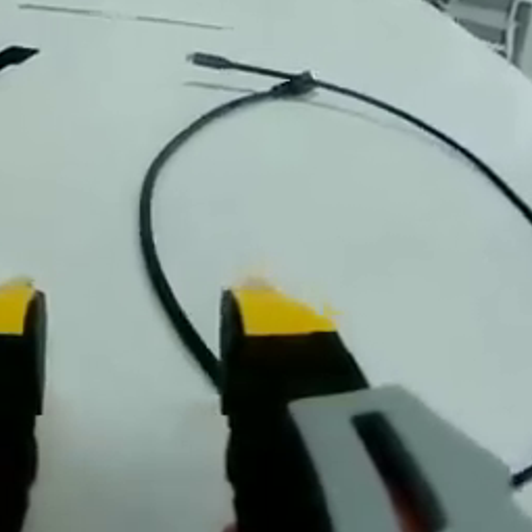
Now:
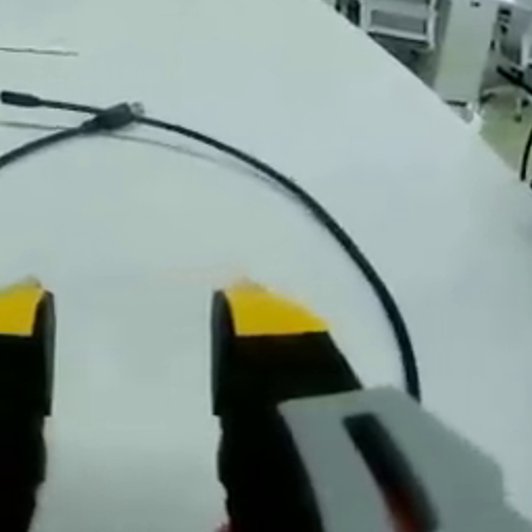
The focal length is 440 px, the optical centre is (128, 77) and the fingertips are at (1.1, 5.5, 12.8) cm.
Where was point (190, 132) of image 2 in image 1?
[372, 97]
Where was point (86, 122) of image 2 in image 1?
[276, 86]
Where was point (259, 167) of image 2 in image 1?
[430, 132]
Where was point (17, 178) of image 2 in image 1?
[213, 137]
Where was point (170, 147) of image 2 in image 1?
[347, 112]
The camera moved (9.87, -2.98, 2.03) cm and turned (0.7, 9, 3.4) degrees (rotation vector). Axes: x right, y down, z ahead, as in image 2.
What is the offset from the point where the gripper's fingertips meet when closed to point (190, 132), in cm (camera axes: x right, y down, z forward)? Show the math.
Match in image 1: (372, 97)
Lens distortion: too large to triangulate
Estimated depth ≈ 32.3 cm
Right of the camera = (x - centre x) * depth / focal length = (190 - 128) * 32.3 / 440 = 4.6 cm
Down from the camera = (y - centre y) * depth / focal length = (132 - 77) * 32.3 / 440 = 4.0 cm
Offset = (right, down, depth) - fingertips = (4.6, 4.0, 32.3) - (1.1, 5.5, 12.8) = (3.5, -1.5, 19.5) cm
Would closing now pinch that exact spot? no
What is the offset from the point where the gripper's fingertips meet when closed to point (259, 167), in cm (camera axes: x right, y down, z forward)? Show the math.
Match in image 1: (430, 132)
Lens distortion: too large to triangulate
Estimated depth ≈ 29.0 cm
Right of the camera ≈ 9.1 cm
Down from the camera ≈ 6.2 cm
Offset = (right, down, depth) - fingertips = (9.1, 6.2, 29.0) - (1.1, 5.5, 12.8) = (8.0, 0.7, 16.2) cm
Would closing now pinch that exact spot? no
